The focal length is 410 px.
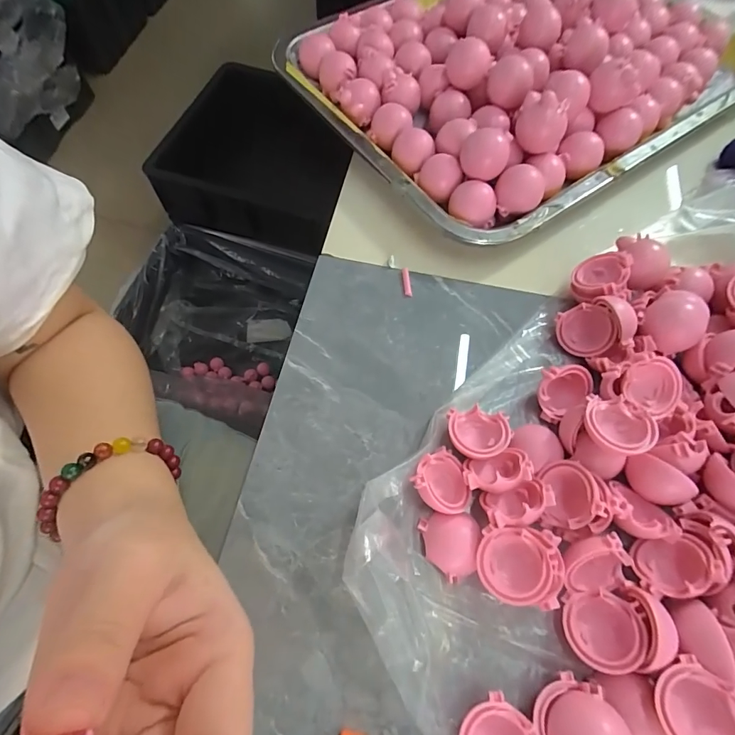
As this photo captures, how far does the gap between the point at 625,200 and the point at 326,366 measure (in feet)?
0.89

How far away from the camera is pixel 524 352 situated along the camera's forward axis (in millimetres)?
235

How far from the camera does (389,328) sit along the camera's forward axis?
242mm

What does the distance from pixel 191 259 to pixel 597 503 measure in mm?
929

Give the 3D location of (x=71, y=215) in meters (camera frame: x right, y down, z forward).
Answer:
(-0.173, -0.089, 0.238)

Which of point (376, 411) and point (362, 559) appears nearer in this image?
point (362, 559)

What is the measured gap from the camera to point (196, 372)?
0.89 m

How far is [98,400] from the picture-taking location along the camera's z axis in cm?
26.3

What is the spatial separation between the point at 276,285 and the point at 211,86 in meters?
0.51

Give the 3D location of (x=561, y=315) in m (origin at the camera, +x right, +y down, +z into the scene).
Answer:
(0.112, -0.030, 0.234)

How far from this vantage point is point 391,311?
0.809 feet

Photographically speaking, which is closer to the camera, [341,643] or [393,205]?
[341,643]

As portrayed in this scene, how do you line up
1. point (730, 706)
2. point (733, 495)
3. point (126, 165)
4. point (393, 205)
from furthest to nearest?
point (126, 165)
point (393, 205)
point (733, 495)
point (730, 706)

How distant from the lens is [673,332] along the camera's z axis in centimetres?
21.6

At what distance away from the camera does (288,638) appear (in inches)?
6.89

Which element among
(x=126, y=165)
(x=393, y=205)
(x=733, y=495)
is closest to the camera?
(x=733, y=495)

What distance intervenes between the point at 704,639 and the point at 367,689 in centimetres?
13.4

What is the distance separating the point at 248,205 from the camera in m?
0.83

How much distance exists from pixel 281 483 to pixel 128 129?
1.65 metres

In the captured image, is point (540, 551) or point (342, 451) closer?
point (540, 551)

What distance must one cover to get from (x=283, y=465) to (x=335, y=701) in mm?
100

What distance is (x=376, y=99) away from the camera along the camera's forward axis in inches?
11.54

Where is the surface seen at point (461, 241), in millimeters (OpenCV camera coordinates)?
(58, -78, 251)
